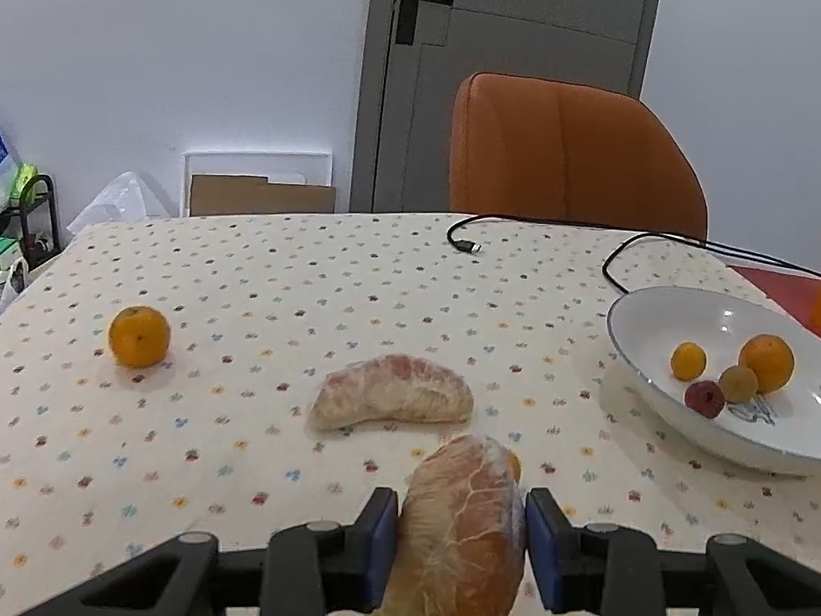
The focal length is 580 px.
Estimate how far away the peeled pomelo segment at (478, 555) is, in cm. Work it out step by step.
Physical span ≈ 2.8 cm
Opposite edges: (398, 535), (523, 567)
Apparent span = sqrt((523 - 398)^2 + (567 - 535)^2) = 129 px
Distance from the camera = focal length * physical span / apparent span = 580 * 2.8 / 129 = 12.6 cm
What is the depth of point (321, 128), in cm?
162.5
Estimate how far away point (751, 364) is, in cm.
36.9
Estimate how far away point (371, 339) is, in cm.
37.7
